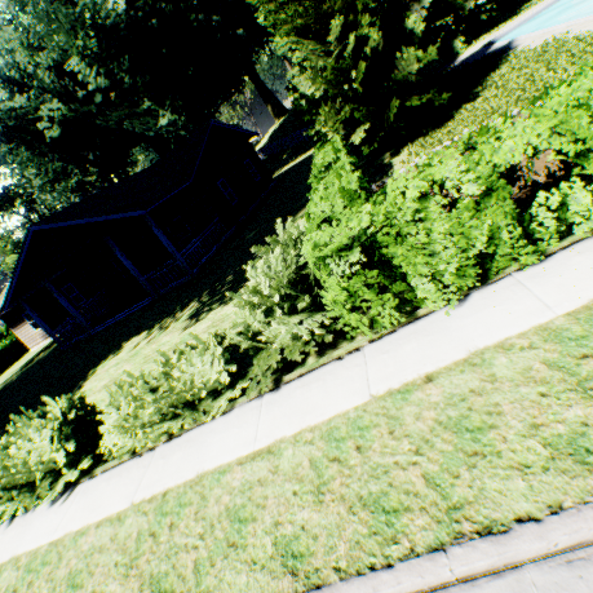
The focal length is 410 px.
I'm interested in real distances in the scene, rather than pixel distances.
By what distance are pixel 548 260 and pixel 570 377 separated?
6.75 ft

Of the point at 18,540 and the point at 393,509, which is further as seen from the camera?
the point at 18,540

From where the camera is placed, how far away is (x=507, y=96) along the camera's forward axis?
13.3m

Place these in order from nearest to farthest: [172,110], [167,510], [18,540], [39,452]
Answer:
1. [167,510]
2. [18,540]
3. [39,452]
4. [172,110]

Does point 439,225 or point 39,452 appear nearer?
point 439,225

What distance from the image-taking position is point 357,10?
43.0 ft

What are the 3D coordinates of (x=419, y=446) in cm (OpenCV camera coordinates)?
(120, 145, 415)

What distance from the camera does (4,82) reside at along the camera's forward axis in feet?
93.7

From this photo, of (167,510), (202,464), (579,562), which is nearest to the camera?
(579,562)

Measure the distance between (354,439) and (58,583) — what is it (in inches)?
179

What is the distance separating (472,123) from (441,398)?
37.2 feet

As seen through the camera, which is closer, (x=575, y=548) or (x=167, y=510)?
(x=575, y=548)

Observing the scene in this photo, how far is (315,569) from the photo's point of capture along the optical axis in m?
3.74

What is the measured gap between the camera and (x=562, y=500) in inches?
121

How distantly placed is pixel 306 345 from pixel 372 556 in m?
3.31

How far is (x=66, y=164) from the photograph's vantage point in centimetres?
3127

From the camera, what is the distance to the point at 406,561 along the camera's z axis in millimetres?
3360

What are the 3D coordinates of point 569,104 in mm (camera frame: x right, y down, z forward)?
(3090, -2194, 4636)

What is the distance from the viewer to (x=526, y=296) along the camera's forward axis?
501 centimetres

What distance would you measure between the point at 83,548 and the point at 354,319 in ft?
16.6

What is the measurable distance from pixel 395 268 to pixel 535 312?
1.81 m

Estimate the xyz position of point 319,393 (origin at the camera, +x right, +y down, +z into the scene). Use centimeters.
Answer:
(32, 133, 581)

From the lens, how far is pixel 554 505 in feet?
10.1
